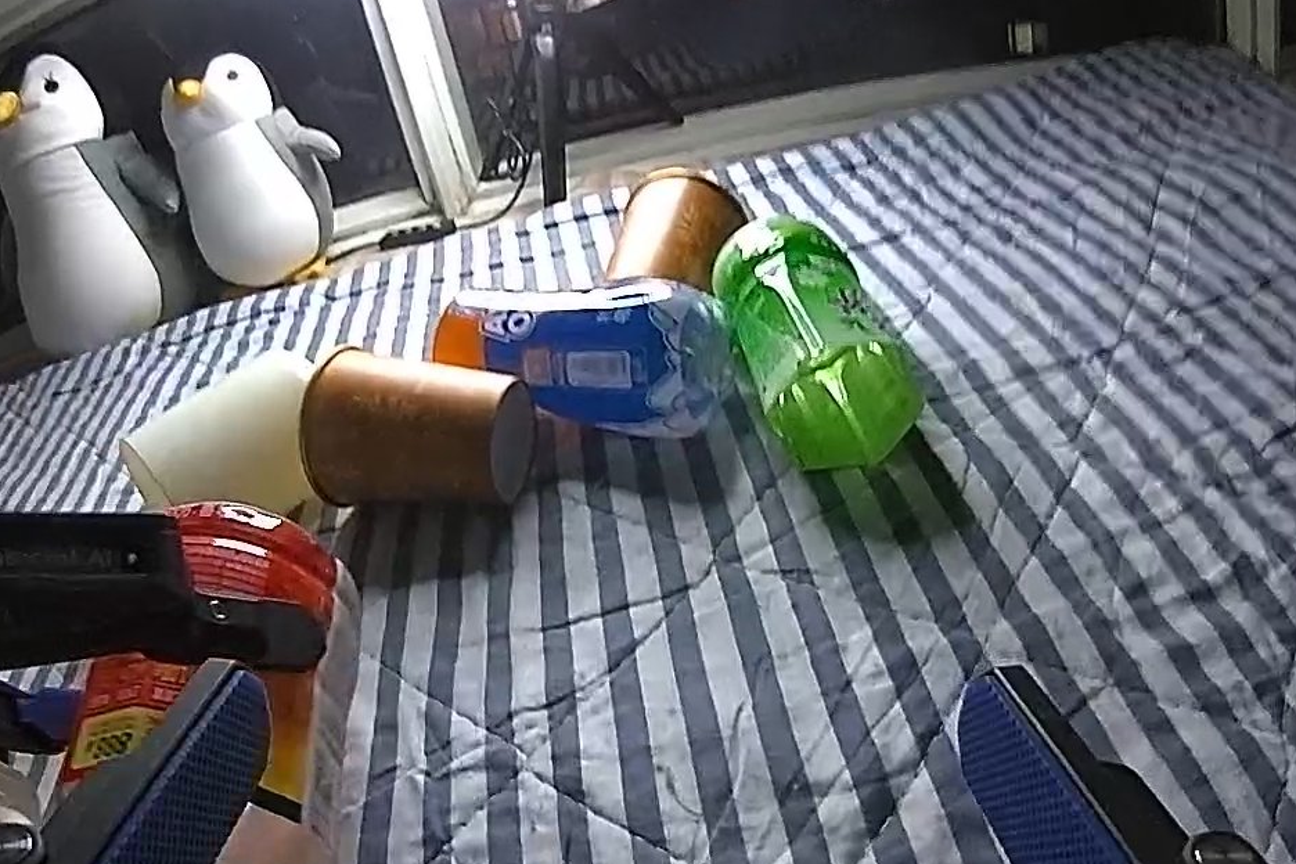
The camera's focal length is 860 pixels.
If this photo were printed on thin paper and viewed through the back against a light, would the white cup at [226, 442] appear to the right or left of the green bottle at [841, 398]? right
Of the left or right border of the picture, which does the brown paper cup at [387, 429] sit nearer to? left
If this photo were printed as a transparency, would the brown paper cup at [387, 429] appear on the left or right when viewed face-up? left
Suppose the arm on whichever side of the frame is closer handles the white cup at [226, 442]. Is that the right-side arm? no
